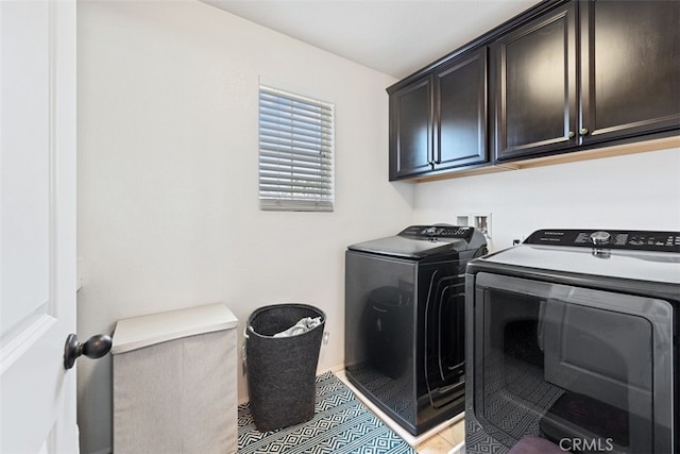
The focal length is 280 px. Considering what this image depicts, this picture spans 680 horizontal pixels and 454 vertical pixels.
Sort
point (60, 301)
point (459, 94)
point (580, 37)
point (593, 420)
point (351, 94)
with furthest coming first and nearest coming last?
point (351, 94) → point (459, 94) → point (580, 37) → point (593, 420) → point (60, 301)

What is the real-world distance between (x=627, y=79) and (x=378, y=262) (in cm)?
146

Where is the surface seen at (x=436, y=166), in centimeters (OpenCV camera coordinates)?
(70, -44, 203)

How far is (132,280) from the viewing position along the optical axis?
1.48m

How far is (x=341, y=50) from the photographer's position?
2.07m

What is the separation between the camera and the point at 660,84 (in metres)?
1.14

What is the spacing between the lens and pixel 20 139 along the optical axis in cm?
44

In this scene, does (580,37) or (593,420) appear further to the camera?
(580,37)

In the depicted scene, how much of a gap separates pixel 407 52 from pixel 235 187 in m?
1.59

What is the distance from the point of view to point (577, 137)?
4.49 feet

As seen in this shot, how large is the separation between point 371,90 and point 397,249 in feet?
4.65

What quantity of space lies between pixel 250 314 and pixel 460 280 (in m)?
1.37

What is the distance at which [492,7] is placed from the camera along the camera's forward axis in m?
1.61

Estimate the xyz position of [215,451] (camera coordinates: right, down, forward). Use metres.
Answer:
(-0.61, 1.09, 1.35)

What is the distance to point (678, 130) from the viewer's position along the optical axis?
43.8 inches

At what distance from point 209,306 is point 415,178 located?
5.72ft

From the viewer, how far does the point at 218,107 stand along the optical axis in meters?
1.70

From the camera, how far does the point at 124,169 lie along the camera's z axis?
1.46 metres

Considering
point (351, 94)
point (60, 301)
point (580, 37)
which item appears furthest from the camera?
point (351, 94)

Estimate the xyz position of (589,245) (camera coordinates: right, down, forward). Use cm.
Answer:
(127, 9, 142)

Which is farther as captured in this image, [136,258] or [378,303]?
[378,303]

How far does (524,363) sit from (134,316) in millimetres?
1848

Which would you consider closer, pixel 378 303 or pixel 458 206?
pixel 378 303
